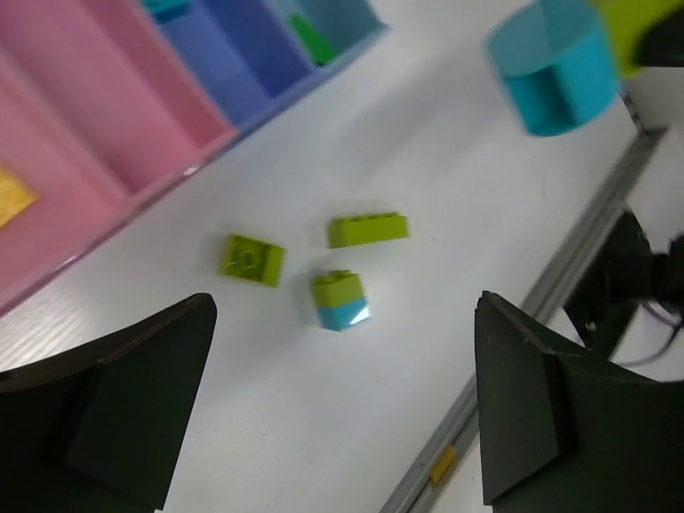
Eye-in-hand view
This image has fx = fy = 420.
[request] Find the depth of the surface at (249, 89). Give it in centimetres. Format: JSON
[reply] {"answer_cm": 33.3}
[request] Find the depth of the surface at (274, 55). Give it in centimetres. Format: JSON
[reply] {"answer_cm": 29.9}
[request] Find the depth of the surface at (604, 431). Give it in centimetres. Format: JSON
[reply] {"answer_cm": 6.1}
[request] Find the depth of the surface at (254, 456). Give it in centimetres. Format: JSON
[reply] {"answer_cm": 32.4}
